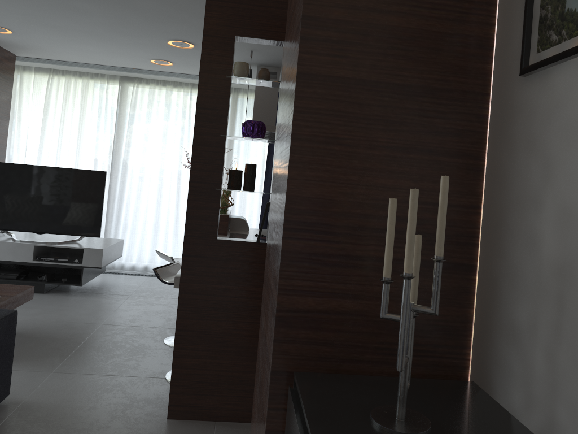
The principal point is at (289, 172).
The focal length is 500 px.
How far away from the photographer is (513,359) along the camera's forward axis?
926mm

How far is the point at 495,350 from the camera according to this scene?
3.25 feet

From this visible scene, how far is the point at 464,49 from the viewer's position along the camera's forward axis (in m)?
1.10

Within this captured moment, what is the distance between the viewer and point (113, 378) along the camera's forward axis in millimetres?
3133

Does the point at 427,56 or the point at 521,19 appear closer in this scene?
the point at 521,19

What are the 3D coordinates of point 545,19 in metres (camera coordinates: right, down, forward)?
(0.47, -0.28, 0.92)

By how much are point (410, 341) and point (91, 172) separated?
4.98m

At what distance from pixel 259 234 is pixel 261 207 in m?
4.00

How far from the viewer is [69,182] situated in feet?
17.2

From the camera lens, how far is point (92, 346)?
3671 mm

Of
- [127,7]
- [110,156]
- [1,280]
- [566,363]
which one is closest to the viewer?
[566,363]

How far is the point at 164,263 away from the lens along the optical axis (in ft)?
21.6

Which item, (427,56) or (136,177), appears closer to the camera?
(427,56)

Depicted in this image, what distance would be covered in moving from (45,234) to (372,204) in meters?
5.57

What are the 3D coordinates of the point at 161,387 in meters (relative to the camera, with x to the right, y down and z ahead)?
(-0.79, 1.32, 3.07)

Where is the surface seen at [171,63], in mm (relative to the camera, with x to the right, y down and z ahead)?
(-1296, -1209, 5515)

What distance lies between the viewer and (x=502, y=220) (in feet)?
3.31

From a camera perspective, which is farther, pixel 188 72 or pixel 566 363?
pixel 188 72

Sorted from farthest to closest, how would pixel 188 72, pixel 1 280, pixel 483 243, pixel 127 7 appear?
pixel 188 72, pixel 1 280, pixel 127 7, pixel 483 243

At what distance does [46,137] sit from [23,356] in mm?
3877

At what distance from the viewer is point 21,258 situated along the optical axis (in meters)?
4.99

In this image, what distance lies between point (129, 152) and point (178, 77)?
1219 millimetres

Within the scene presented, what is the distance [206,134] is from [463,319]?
1910mm
